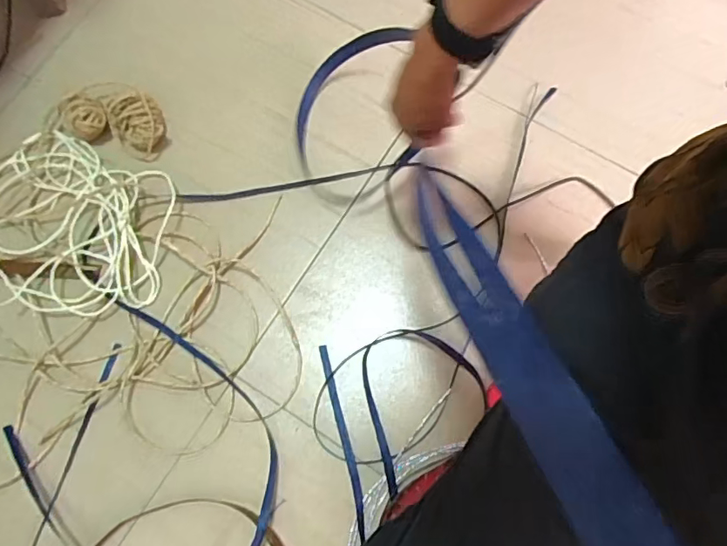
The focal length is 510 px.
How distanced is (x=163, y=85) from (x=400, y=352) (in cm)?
59.7

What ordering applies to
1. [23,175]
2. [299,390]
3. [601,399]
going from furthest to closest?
[23,175], [299,390], [601,399]

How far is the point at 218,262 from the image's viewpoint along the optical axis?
0.775 metres

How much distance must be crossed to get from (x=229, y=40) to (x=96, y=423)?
0.658 m

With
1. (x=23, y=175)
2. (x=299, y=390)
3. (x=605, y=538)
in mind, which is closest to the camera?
(x=605, y=538)

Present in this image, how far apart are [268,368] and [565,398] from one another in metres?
0.510

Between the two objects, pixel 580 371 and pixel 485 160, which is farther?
pixel 485 160

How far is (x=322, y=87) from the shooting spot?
2.855 ft

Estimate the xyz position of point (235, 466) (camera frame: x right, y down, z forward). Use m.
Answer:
(-0.179, 0.271, 0.715)

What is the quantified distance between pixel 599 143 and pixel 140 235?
2.474ft

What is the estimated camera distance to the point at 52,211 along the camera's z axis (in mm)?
809

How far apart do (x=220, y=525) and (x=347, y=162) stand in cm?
56.8

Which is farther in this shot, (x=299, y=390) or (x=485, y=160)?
(x=485, y=160)

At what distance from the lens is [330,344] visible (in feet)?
2.488

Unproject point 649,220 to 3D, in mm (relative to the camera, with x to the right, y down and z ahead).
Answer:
(179, -33, 319)

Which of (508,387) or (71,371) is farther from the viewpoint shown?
(71,371)

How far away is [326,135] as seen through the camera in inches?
33.03

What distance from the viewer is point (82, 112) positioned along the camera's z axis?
2.644 feet

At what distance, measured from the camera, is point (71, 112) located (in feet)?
2.623

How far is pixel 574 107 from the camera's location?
0.861 metres

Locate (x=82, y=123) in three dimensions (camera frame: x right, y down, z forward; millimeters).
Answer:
(-443, -236, 804)

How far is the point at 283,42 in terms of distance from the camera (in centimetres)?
89.1

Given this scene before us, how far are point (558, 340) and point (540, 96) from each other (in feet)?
2.117
